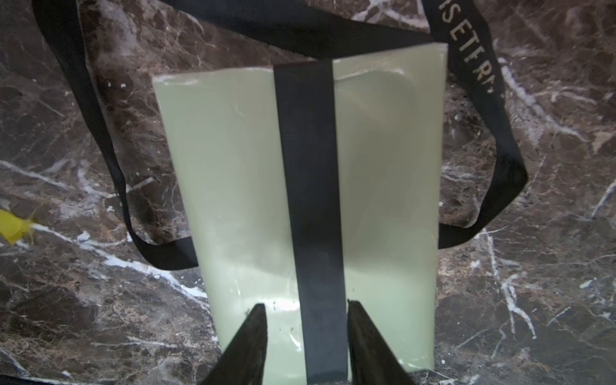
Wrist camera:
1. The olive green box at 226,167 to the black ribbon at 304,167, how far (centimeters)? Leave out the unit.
4
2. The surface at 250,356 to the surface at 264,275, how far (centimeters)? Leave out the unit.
4
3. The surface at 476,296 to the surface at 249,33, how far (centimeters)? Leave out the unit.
28
